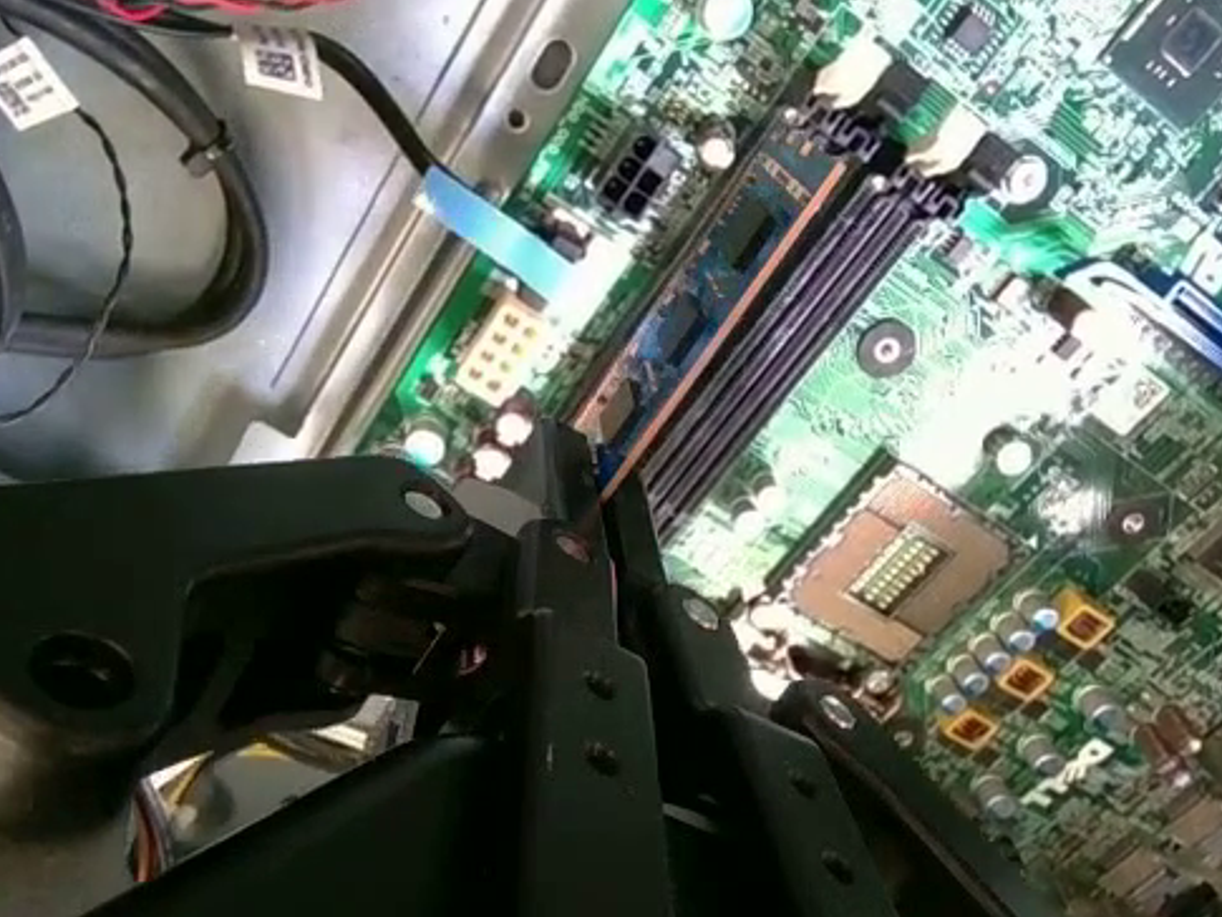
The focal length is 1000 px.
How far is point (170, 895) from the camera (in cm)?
6.2
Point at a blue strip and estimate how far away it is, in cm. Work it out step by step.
Position in the image: (454, 205)
Opposite edges: (425, 183), (564, 284)
Apparent span = sqrt((564 - 425)**2 + (284 - 183)**2) = 172 px
Actual span ~ 3.0 cm
Depth = focal length * actual span / apparent span = 1000 * 3.0 / 172 = 17.4 cm
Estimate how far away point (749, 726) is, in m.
0.098
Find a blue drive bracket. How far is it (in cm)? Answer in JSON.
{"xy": [1195, 318], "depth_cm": 19.0}
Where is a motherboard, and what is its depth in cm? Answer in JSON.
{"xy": [936, 215], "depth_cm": 17.6}
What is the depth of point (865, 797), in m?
0.105
